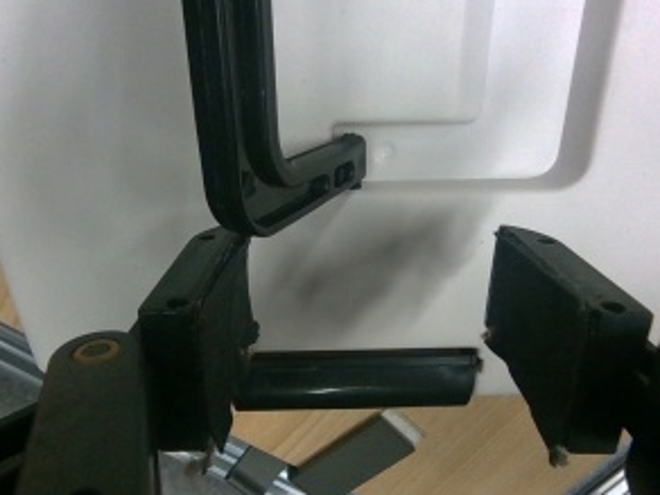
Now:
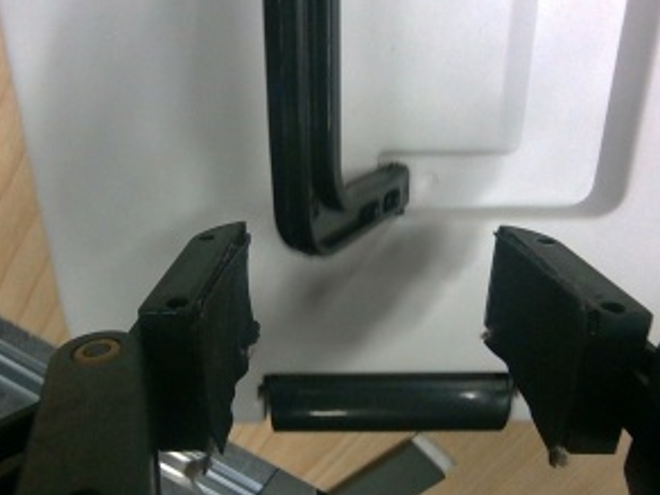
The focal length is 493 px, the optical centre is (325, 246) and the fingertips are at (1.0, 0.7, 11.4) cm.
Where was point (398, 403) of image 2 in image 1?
[363, 380]
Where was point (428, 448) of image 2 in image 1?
[397, 422]
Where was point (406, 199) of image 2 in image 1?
[363, 172]
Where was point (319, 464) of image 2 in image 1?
[289, 439]
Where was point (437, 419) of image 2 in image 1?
[406, 396]
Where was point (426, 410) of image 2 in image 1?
[394, 387]
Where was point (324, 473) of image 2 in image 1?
[294, 448]
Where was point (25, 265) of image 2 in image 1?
out of view
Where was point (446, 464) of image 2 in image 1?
[415, 437]
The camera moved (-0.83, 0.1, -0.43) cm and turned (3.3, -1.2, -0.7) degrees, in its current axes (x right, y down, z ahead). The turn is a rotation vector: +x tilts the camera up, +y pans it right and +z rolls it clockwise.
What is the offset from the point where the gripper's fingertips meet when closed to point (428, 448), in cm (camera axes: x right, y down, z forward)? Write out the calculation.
Same point in image 1: (397, 422)
Lens distortion: small
Without the rotation = (397, 422) rotated by (-3.3, 1.2, 0.7) degrees = (407, 456)
Shift in x = 407 - 428 = -21 px
Pixels from centre = 407 - 325 = 82 px
Depth = (focal length * move right - pixels from centre * move ahead) / shift = (493 * (-0.83) - 82 * (-0.43)) / (-21) = (-409.19 - (-35.26)) / (-21) = -373.93 / (-21) = 17.8 cm
Right of the camera = (x - centre x) * depth / focal length = (428 - 325) * 17.8 / 493 = 3.7 cm
Down from the camera = (y - centre y) * depth / focal length = (448 - 246) * 17.8 / 493 = 7.3 cm
From the fingertips = (right, down, depth) - fingertips = (3.7, 7.3, 17.8) - (1.0, 0.7, 11.4) = (2.7, 6.6, 6.4) cm
Is that point where the fingertips would close? no
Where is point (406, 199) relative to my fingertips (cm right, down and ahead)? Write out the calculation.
Same point in image 1: (363, 172)
Lens distortion: small
Without the rotation = (363, 172) rotated by (-3.3, 1.2, 0.7) degrees = (374, 201)
Shift in x = 374 - 406 = -32 px
Pixels from centre = 374 - 325 = 49 px
Depth = (focal length * move right - pixels from centre * move ahead) / shift = (493 * (-0.83) - 49 * (-0.43)) / (-32) = (-409.19 - (-21.07)) / (-32) = -388.12 / (-32) = 12.1 cm
Right of the camera = (x - centre x) * depth / focal length = (406 - 325) * 12.1 / 493 = 2.0 cm
Down from the camera = (y - centre y) * depth / focal length = (199 - 246) * 12.1 / 493 = -1.2 cm
From the fingertips = (right, down, depth) - fingertips = (2.0, -1.2, 12.1) - (1.0, 0.7, 11.4) = (1.0, -1.9, 0.7) cm
Is that point where the fingertips would close? maybe
